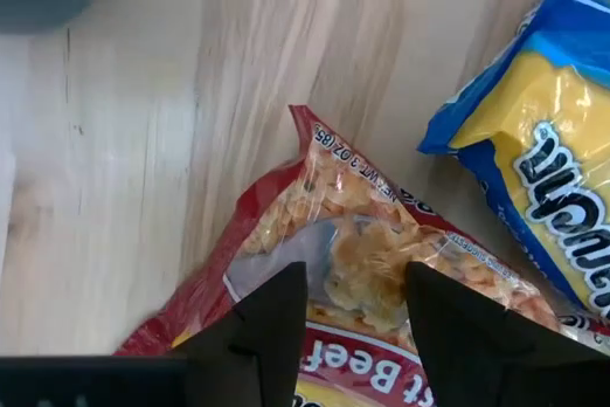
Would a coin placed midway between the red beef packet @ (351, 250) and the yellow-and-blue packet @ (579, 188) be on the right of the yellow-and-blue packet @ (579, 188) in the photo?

no

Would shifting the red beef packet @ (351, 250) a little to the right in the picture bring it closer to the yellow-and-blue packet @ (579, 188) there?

yes

